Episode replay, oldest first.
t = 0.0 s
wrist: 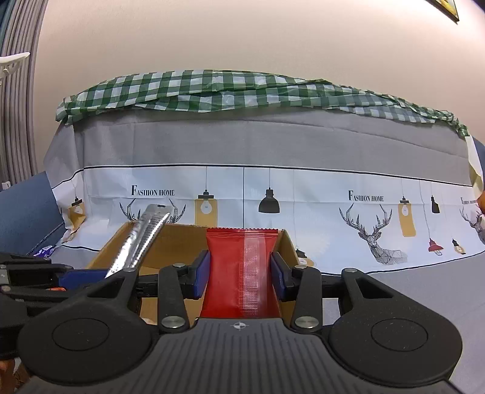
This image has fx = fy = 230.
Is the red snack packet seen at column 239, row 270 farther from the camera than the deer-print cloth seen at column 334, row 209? Nope.
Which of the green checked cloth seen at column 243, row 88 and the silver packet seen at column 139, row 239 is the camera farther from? The green checked cloth.
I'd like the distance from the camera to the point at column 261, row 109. 0.578 meters.
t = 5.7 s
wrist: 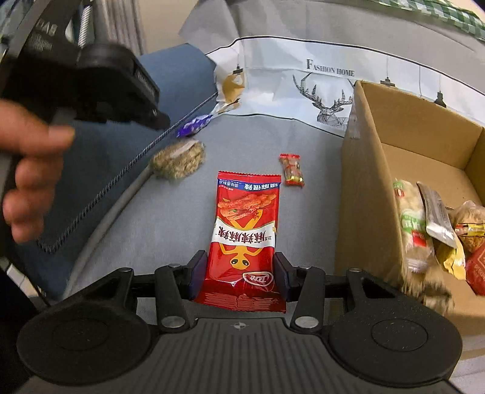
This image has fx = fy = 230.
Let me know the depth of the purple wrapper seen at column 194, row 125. 0.398 meters.
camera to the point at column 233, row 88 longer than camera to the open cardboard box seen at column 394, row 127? Yep.
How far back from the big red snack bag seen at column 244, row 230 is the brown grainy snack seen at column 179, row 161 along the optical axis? 0.168 meters.
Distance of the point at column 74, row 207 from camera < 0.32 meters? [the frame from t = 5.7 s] Yep.
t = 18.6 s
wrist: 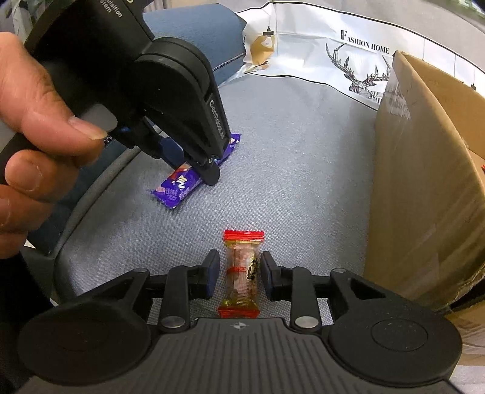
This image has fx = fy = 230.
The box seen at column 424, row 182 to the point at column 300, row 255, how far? 0.109 meters.
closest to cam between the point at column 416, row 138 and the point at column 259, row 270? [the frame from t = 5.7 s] The point at column 259, row 270.
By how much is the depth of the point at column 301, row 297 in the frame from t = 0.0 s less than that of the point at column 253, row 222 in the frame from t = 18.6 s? 0.122 meters.
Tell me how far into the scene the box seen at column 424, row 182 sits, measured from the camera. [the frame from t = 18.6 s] 0.099 meters.
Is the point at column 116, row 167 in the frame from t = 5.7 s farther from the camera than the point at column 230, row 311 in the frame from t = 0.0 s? Yep.
